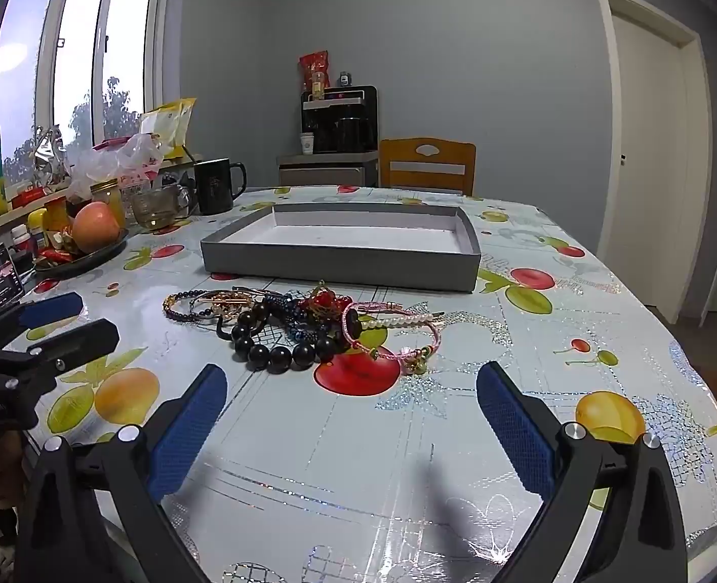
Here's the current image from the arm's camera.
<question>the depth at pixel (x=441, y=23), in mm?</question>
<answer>1061 mm, roughly.</answer>
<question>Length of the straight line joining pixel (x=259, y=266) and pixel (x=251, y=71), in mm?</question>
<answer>Around 1640 mm, point to point.</answer>
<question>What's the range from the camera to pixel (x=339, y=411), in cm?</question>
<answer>Roughly 16.0 cm from the viewpoint.</answer>
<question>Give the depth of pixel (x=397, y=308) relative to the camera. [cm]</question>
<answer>Looks like 25.1 cm.</answer>
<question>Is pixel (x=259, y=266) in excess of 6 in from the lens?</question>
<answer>Yes.</answer>
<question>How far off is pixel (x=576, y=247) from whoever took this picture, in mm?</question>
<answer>About 394 mm from the camera.</answer>
